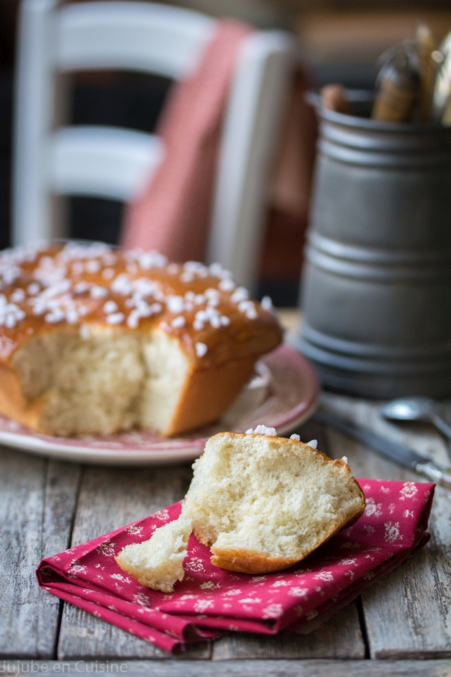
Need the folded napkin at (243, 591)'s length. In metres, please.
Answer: Looks like 0.18 m.
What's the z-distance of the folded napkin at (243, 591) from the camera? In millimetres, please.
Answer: I'd estimate 564 mm.
